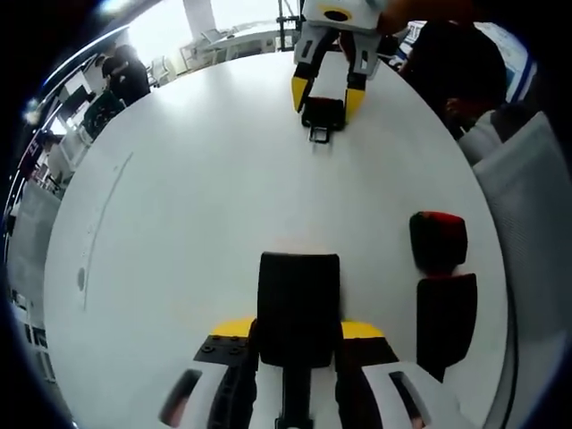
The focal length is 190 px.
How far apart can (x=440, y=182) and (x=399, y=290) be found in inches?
5.41

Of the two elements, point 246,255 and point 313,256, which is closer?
point 313,256

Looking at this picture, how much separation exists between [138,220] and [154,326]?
0.405 ft

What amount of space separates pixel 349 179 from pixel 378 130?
3.87 inches

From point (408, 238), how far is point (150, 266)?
248 millimetres

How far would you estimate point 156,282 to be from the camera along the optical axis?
141 mm

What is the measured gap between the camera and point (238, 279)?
0.141m

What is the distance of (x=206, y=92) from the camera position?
0.277 meters

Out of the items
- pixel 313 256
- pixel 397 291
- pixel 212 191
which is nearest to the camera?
pixel 313 256

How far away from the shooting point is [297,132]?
20.0 cm

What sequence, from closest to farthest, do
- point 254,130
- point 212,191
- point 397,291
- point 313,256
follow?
point 313,256 < point 397,291 < point 212,191 < point 254,130

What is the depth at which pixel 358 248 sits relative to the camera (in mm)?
146

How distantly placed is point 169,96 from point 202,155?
0.337 meters

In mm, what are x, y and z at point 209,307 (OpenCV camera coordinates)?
(-69, 64, 133)

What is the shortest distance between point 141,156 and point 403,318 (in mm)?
396

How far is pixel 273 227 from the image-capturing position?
0.157m

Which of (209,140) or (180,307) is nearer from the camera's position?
(180,307)

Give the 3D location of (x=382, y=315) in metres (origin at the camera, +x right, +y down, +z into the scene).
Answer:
(0.067, 0.067, 0.124)

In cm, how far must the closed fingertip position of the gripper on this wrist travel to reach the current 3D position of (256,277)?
4.7

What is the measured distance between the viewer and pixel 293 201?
165mm

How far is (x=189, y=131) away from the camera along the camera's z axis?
0.222 metres

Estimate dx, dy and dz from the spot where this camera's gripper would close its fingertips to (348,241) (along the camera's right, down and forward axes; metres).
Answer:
(0.039, -0.047, 0.033)

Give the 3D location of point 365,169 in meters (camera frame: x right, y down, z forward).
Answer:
(0.072, -0.059, 0.176)

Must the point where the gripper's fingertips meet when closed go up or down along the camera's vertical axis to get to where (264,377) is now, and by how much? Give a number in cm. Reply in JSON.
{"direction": "down", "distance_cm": 5.6}

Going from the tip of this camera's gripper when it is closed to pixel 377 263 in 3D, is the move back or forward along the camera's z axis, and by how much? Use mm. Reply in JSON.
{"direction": "forward", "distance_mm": 25}

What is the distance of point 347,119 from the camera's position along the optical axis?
190 millimetres

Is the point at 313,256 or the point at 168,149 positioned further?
the point at 168,149
